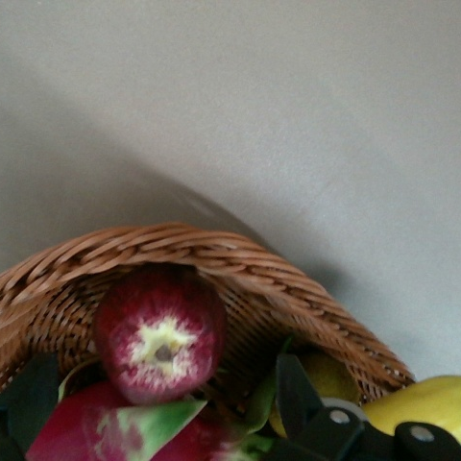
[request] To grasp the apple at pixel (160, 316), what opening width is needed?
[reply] around 6.4 centimeters
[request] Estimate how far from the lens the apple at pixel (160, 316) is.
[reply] around 16.2 centimeters
